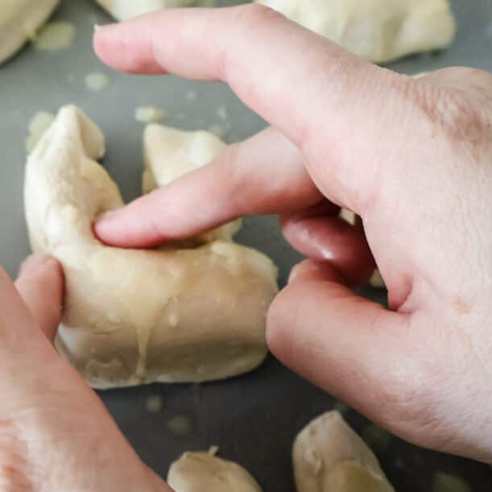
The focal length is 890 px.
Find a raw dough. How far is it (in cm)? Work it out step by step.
Position in the image: (138, 284)
Endpoints: (26, 166), (232, 374)
Apparent span = √((232 − 26)² + (374 − 166)²) = 293 px
True span ≈ 7.2 cm
Distance = focal length × true span ÷ apparent span = 890 × 7.2 ÷ 293 = 21.9 cm
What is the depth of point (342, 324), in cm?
17.4
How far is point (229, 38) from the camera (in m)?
0.180
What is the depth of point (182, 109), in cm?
27.1
